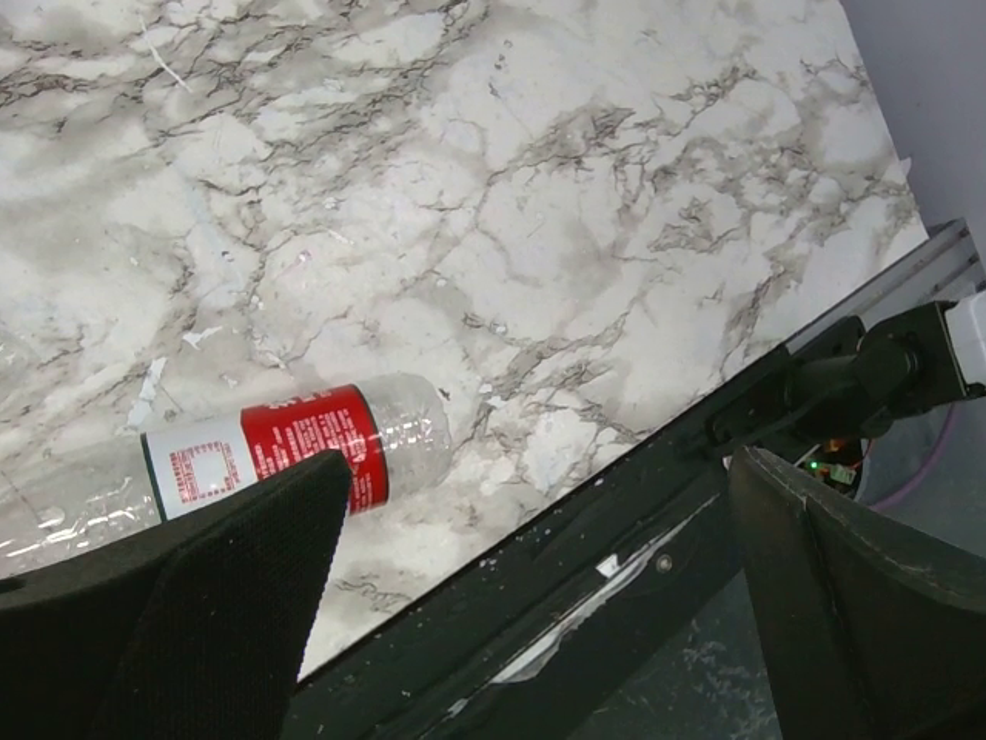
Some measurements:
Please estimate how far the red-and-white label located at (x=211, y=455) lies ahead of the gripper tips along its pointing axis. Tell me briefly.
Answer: Estimated 7.0 centimeters.
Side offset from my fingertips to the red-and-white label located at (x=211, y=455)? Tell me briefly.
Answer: Should be 13.9 centimeters to the left.
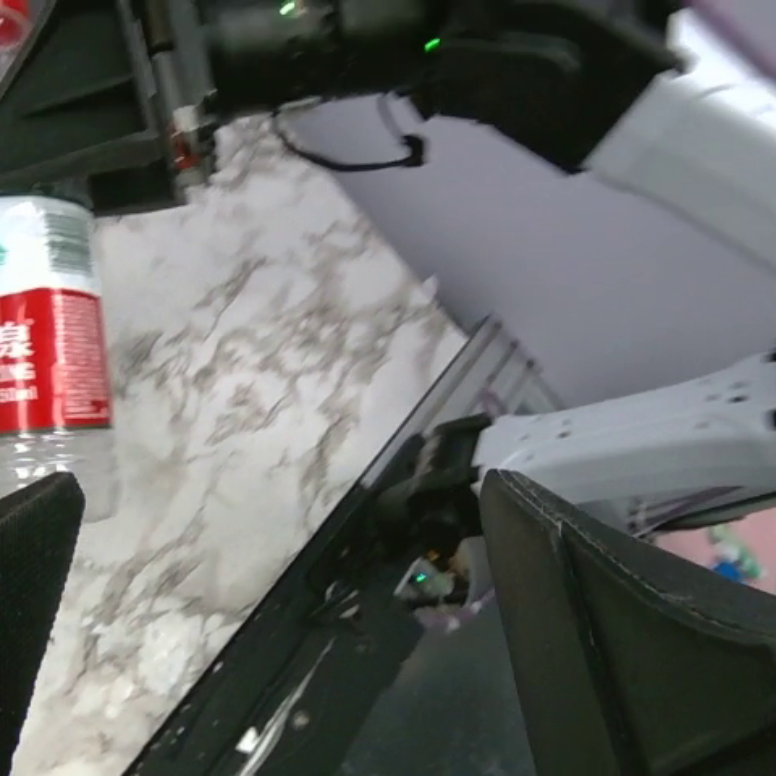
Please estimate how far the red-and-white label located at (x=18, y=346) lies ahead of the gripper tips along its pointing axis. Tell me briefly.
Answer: Estimated 9.3 centimeters.
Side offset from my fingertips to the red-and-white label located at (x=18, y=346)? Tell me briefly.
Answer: Should be 9.7 centimeters to the left.
